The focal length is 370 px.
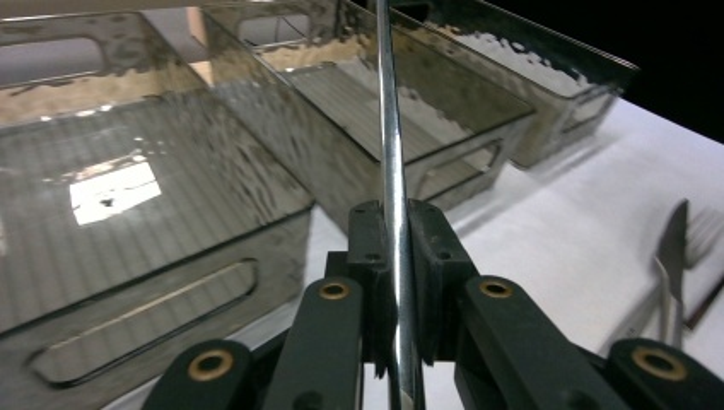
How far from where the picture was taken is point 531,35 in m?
0.44

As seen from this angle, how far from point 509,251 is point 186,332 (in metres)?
0.21

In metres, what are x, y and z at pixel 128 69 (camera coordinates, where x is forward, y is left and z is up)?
(0.314, 0.199, 0.116)

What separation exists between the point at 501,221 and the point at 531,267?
45 mm

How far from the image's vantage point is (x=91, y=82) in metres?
0.30

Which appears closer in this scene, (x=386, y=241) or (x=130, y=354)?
(x=386, y=241)

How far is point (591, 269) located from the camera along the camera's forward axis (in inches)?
10.58

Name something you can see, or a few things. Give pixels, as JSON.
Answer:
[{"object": "rod", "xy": [390, 154]}]

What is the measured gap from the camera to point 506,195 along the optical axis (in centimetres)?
31.7

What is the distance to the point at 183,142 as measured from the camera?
299 millimetres

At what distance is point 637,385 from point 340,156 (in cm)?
18.9

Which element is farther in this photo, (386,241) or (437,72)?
(437,72)

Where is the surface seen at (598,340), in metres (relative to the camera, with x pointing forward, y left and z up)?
(0.226, -0.145, -0.083)

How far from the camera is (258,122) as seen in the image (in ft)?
1.01

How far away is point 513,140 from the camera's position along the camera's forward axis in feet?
0.91

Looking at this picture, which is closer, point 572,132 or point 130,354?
point 130,354

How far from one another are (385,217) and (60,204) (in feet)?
0.79

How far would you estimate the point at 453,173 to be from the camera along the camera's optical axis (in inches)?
12.84
